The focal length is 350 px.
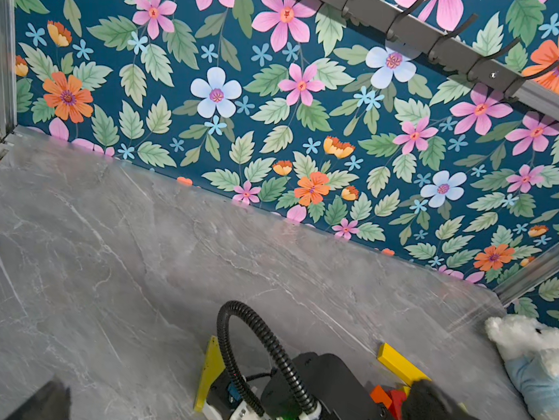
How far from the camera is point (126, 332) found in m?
0.440

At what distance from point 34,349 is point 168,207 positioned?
29.6 centimetres

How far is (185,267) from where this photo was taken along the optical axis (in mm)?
549

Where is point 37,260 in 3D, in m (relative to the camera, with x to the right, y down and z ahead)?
(-0.330, 0.064, 0.442)

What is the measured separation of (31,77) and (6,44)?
57mm

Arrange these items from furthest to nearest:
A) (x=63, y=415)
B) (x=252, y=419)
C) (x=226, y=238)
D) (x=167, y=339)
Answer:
(x=226, y=238)
(x=167, y=339)
(x=252, y=419)
(x=63, y=415)

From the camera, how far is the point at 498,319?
0.737m

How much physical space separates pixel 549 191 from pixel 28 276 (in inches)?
36.49

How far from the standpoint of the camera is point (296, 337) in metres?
0.561

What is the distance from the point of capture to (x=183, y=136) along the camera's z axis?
634 mm

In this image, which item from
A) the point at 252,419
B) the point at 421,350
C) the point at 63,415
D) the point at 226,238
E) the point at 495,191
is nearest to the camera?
the point at 63,415

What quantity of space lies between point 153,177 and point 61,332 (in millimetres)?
316

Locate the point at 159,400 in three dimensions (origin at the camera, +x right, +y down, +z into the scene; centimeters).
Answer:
(-14.5, 21.3, 40.9)

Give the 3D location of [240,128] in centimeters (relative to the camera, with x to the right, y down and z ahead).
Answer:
(-7.6, -14.0, 63.2)

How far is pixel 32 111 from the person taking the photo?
587mm

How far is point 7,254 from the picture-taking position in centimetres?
42.9

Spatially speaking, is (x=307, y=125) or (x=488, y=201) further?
(x=488, y=201)

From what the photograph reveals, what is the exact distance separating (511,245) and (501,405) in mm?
328

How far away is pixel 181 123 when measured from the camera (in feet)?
2.028

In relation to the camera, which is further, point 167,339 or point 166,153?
point 166,153

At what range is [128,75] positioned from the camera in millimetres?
559

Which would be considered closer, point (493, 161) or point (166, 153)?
point (166, 153)

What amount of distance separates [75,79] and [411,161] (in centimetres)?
62.7
